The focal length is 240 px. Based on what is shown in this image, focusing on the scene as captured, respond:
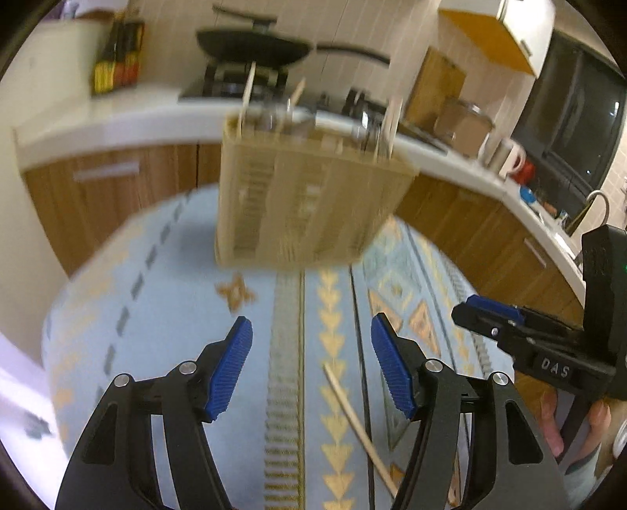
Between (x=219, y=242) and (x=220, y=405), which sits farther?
(x=219, y=242)

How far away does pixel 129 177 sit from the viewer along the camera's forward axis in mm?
310

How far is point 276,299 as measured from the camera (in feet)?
0.80

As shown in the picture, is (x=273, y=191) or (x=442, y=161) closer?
(x=273, y=191)

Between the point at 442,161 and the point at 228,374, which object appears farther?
the point at 442,161

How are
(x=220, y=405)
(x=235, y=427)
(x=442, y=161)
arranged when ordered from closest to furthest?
(x=220, y=405), (x=235, y=427), (x=442, y=161)

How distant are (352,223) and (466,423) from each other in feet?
0.90

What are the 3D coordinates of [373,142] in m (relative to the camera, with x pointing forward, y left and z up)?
(0.246, -0.069, 0.135)

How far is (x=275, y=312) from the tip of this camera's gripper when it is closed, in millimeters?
111

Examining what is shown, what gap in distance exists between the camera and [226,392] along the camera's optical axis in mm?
77

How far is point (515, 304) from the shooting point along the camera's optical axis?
72.7 cm

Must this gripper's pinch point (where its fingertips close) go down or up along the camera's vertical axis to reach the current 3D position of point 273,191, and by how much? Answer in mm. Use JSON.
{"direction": "up", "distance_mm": 91}

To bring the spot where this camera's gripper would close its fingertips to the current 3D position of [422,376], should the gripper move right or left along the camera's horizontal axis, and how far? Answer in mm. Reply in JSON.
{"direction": "right", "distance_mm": 39}

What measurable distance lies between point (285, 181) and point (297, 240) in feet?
0.24

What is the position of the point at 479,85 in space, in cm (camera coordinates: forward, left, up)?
(89.5, -100.5, 105.5)

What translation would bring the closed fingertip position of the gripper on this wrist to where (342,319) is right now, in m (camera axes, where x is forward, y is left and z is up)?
(0.120, -0.031, -0.029)

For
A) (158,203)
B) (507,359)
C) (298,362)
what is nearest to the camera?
(298,362)

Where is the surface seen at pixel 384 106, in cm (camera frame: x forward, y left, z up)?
(64.7, -23.2, 50.3)

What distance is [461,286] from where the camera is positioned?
1.186 feet

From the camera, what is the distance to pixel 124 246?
0.22 meters

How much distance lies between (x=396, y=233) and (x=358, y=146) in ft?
0.66

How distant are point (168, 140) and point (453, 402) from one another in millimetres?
429

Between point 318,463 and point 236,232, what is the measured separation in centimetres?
21.9

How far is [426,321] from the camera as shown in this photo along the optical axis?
11.14 inches

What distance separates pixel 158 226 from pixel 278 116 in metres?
0.20

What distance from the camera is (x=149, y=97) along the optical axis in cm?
33.1

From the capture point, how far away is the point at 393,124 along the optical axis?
0.771ft
